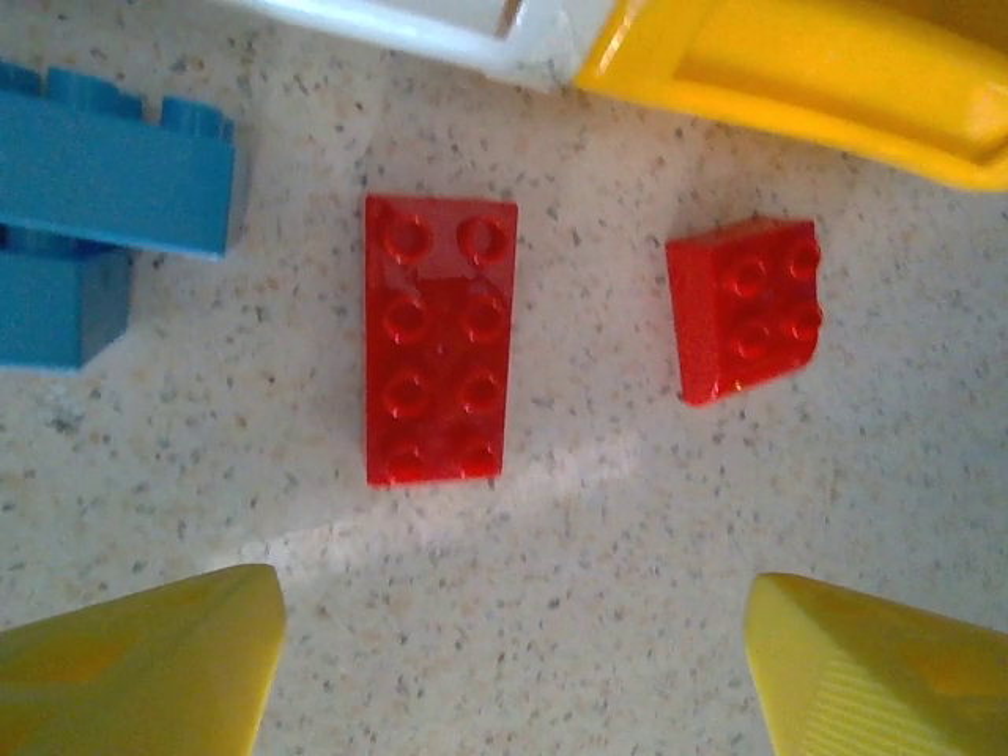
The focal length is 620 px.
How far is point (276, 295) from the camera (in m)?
0.137
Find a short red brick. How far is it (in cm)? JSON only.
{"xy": [744, 309], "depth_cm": 15.1}
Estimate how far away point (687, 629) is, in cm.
20.7
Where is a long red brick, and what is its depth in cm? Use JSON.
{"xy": [443, 359], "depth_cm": 12.9}
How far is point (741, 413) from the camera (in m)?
0.186
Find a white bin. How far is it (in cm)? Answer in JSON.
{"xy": [459, 32], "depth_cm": 10.2}
